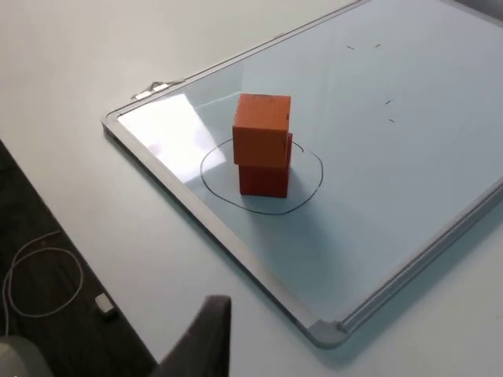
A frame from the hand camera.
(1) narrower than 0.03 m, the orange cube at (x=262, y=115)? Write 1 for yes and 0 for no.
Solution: 0
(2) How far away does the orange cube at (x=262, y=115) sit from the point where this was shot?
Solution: 0.44 m
